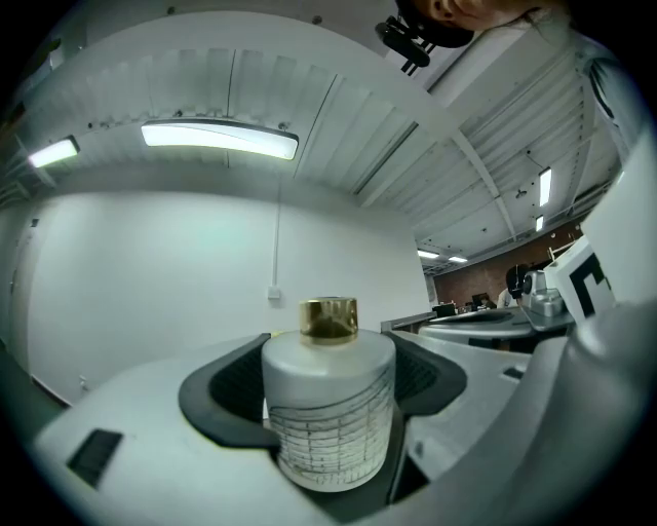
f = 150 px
camera to the point at (x=325, y=233) distance pls
5.1 feet
camera to the point at (x=424, y=308) distance pls
6.3 feet
camera to the point at (x=235, y=136) distance pls
2.5 feet
